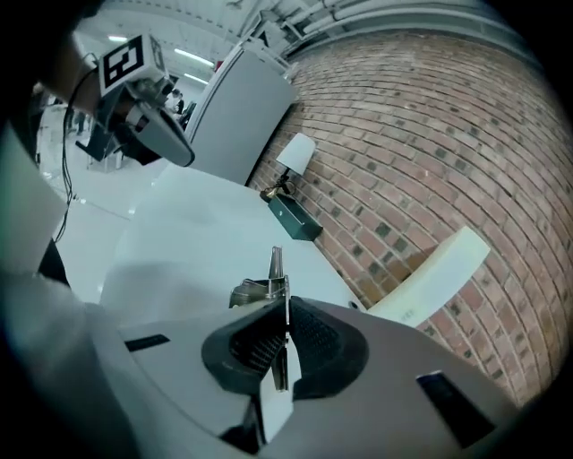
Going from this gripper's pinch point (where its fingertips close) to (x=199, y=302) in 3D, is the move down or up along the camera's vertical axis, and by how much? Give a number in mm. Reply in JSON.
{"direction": "down", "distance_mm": 57}

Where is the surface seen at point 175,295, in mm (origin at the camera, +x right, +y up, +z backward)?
(-166, -97, -152)

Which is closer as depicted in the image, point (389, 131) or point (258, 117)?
point (389, 131)

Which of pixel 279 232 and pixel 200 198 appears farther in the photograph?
pixel 279 232

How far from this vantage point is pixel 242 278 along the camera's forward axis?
0.252m

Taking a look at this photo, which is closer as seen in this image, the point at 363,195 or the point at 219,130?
the point at 363,195

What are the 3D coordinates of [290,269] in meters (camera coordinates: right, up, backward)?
(0.008, -0.109, -0.359)

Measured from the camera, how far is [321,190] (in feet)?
2.001

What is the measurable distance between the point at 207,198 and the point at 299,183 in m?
0.481

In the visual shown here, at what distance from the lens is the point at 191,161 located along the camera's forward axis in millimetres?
153

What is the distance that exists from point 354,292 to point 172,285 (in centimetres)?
52.3

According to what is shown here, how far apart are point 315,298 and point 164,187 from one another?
0.537 m

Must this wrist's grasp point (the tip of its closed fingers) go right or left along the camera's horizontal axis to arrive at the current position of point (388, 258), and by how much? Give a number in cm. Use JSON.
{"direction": "right", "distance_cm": 33.8}

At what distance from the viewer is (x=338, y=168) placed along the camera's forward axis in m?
0.557

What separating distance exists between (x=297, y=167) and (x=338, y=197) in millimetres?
249

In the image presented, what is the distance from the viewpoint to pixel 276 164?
2.981 ft

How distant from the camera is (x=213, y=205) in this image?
397 millimetres

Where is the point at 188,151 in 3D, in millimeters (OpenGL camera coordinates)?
(-134, 106, -142)

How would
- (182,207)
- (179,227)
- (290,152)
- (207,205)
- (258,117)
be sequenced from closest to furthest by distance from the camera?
1. (179,227)
2. (182,207)
3. (207,205)
4. (290,152)
5. (258,117)

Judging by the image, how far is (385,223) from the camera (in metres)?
0.401

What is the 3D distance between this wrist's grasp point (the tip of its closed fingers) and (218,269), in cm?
18.3

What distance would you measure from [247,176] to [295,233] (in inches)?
30.96

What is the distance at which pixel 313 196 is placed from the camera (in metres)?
0.639

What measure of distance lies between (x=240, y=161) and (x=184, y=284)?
986 millimetres

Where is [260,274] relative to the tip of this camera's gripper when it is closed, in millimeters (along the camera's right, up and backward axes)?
(-52, -47, -181)

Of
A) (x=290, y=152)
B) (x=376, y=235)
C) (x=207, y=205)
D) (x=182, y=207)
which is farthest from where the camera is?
(x=290, y=152)

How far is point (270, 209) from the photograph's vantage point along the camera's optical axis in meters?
0.624
